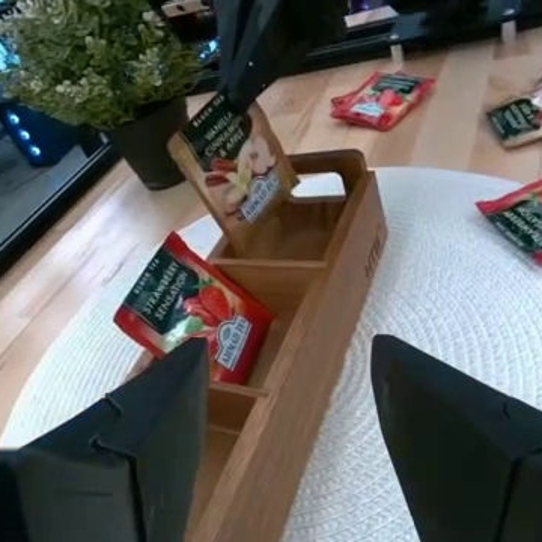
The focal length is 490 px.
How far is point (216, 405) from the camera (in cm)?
22.2
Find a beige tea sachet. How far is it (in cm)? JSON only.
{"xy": [234, 158], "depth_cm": 26.1}
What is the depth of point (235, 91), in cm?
24.9
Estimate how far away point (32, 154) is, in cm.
354.6
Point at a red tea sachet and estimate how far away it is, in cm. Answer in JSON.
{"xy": [196, 307], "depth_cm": 24.8}
